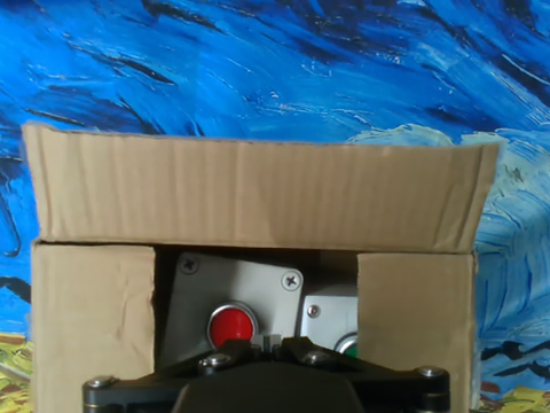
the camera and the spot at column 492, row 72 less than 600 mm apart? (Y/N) Y
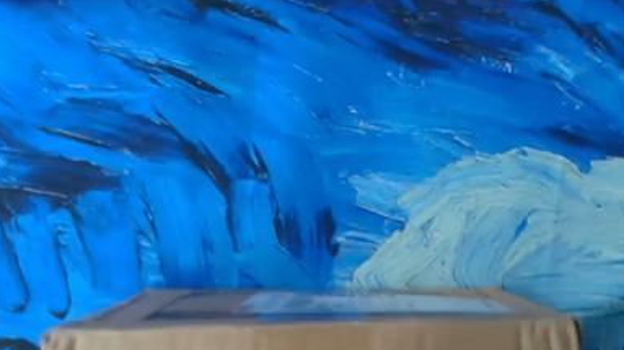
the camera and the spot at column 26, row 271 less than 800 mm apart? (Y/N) Y
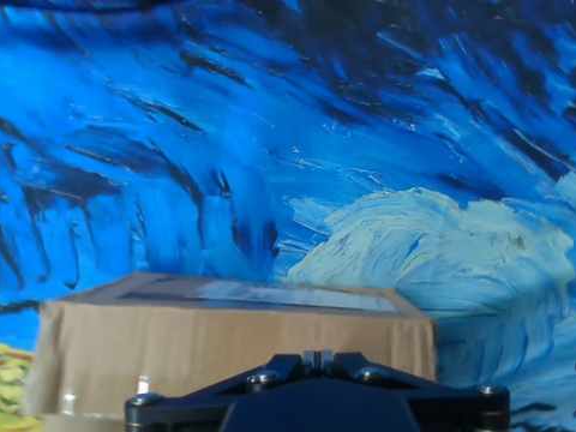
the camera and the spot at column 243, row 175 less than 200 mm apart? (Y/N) N
